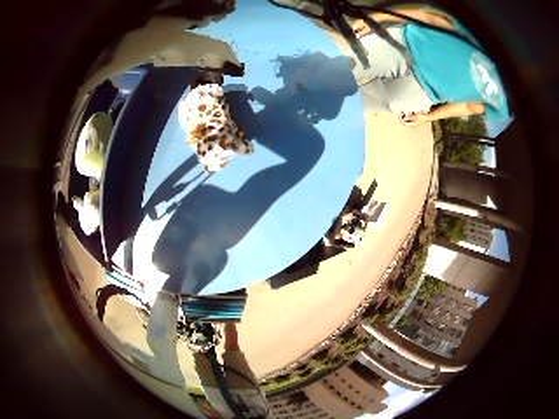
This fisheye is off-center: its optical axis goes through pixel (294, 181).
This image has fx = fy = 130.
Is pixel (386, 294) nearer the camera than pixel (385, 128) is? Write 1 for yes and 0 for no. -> 0
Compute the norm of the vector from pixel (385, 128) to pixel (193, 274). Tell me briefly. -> The estimated distance from pixel (193, 274) to pixel (385, 128) is 2.94 metres.
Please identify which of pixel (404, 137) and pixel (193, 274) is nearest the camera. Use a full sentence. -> Measured from the camera, the closer of pixel (404, 137) and pixel (193, 274) is pixel (193, 274).
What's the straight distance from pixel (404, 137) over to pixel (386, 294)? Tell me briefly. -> The 3D distance between pixel (404, 137) and pixel (386, 294) comes to 5.21 metres.
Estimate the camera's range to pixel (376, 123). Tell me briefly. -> The depth at pixel (376, 123) is 1.79 metres.
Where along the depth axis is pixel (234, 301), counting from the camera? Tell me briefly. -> The distance between the lens and pixel (234, 301) is 0.36 metres.
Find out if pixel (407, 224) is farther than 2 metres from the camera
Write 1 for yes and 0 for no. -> 1
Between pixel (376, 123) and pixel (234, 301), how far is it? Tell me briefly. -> The straight-line distance between pixel (234, 301) and pixel (376, 123) is 2.64 metres.
